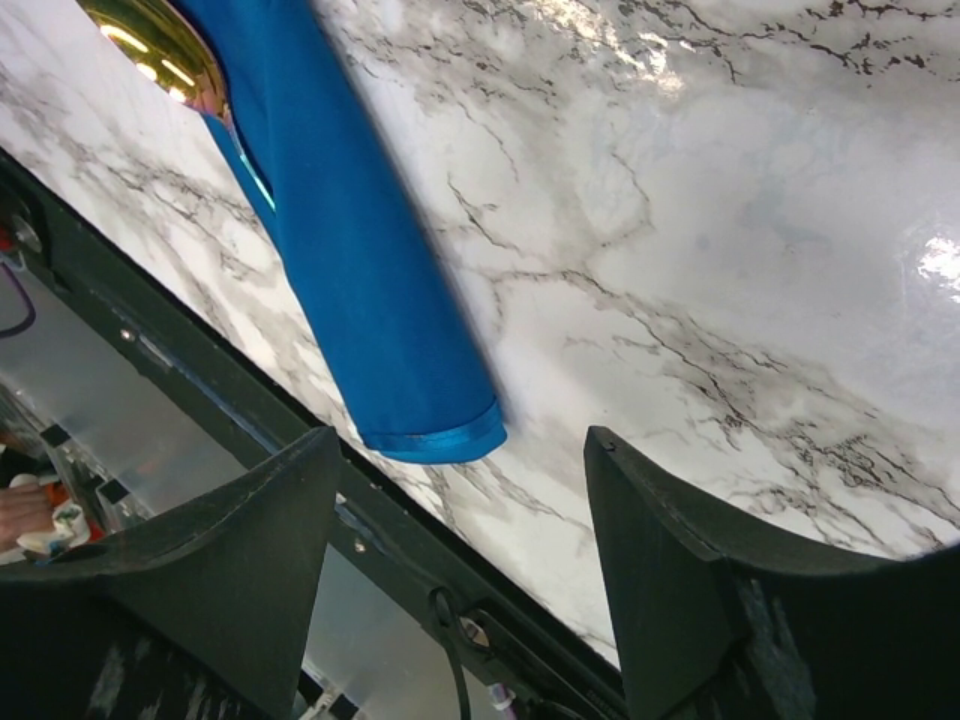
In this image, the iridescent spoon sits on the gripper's left.
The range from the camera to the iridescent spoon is 206 millimeters.
